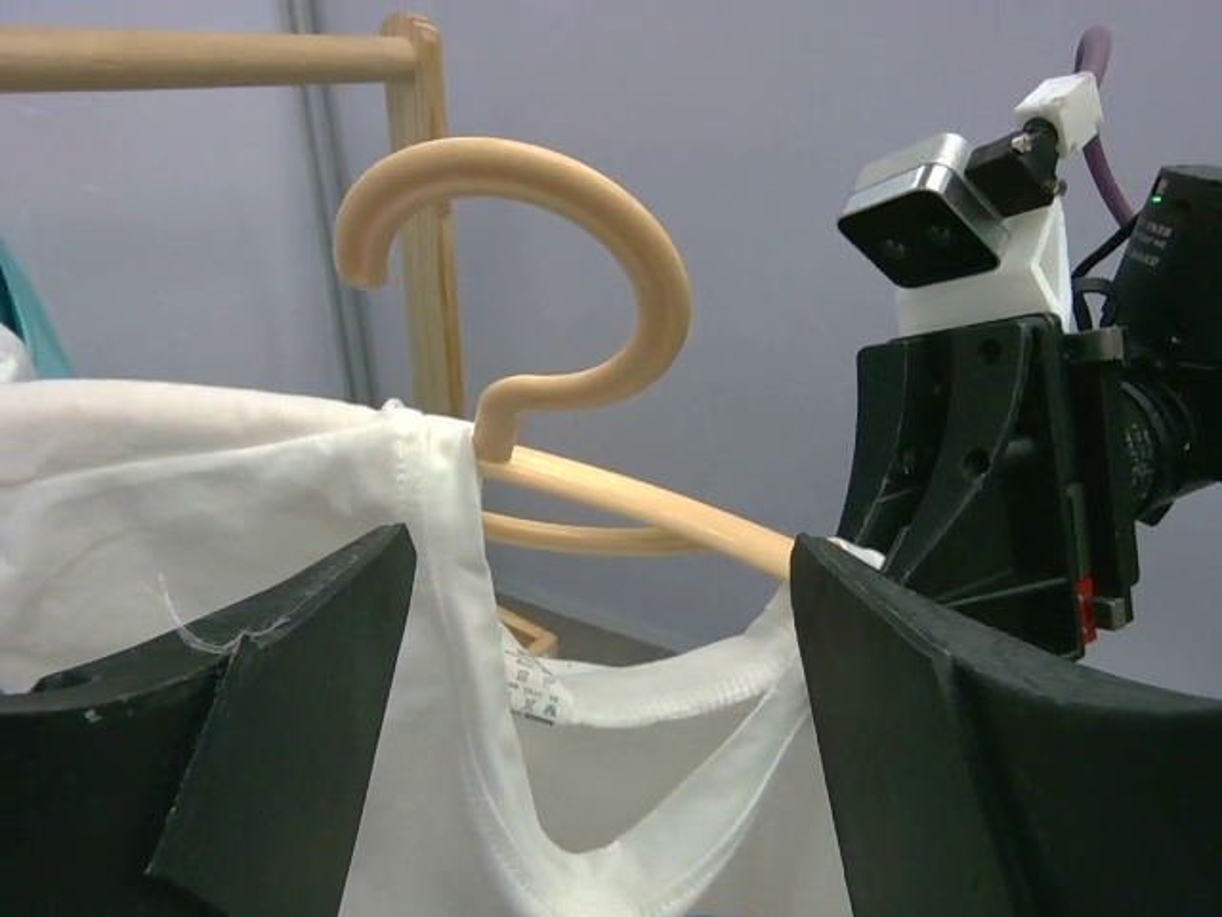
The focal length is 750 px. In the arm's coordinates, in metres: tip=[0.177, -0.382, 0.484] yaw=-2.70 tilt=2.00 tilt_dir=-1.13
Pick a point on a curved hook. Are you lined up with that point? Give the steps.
Curved hook: at (426, 172)
Spot straight below the gripper: (603, 871)
Error right in the picture ~ -0.026 m
Error up in the picture ~ -0.005 m, ignoring height (the point only appears above the landing spot because of the viewpoint)
Picture right, in the arm's axes = (cos(yaw), sin(yaw)) = (cos(-2.70), sin(-2.70)) = (-0.904, -0.427)
Picture up, in the arm's axes = (-sin(yaw), cos(yaw)) = (0.427, -0.904)
Move = error right * picture right + error up * picture up = -0.026 * (-0.904, -0.427) + (-0.005) * (0.427, -0.904) = (0.021, 0.016) m
Goal = tip + move = (0.177, -0.382) + (0.021, 0.016) = (0.198, -0.366) m
Distance to move = sqrt(0.021**2 + 0.016**2) = 0.026 m
Lined up (within 0.02 m)? 0.026 >= 0.02, so no
